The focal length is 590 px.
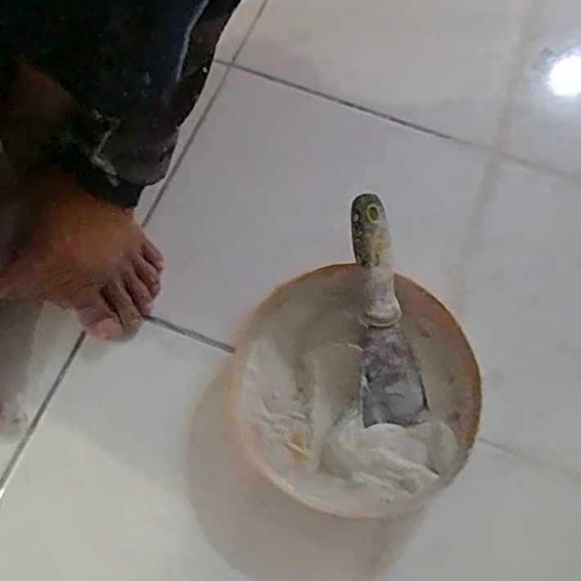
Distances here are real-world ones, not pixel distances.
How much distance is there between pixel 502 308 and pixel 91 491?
0.403 metres

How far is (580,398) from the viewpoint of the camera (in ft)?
1.743

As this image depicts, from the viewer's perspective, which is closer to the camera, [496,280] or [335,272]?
[335,272]

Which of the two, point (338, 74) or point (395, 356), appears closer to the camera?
point (395, 356)

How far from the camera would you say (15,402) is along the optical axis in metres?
0.485

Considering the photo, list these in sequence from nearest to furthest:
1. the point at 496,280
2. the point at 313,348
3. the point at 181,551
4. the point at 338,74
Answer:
the point at 181,551 < the point at 313,348 < the point at 496,280 < the point at 338,74

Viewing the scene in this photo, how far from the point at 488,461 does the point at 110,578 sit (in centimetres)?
31.7

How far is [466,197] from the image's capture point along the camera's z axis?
0.607 meters

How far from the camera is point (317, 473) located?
0.477 metres

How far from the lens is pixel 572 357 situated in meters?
0.549

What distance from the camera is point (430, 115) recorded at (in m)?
0.643

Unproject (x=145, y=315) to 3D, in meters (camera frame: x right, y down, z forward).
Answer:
(-0.129, 0.022, 0.520)

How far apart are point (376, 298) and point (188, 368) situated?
6.82 inches

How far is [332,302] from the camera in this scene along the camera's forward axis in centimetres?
49.9

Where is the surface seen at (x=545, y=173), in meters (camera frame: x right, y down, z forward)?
(0.269, -0.123, 0.619)

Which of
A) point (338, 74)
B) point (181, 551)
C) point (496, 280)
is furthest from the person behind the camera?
point (338, 74)

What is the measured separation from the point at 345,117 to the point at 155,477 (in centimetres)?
40.5

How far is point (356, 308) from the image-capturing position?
490 millimetres

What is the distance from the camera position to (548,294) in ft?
1.877

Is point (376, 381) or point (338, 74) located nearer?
point (376, 381)

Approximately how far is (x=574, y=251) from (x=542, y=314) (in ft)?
0.257

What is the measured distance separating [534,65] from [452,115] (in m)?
0.118

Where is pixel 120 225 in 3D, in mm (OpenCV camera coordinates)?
(-141, -54, 488)
